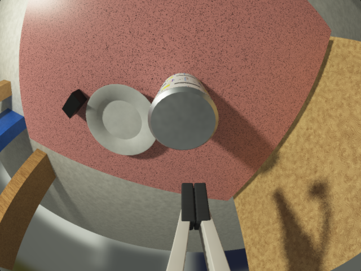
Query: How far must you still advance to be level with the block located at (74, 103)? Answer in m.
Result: 0.144 m
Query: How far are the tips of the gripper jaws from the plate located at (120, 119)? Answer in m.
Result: 0.210 m
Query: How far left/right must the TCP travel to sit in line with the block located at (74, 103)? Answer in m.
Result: left: 0.215 m
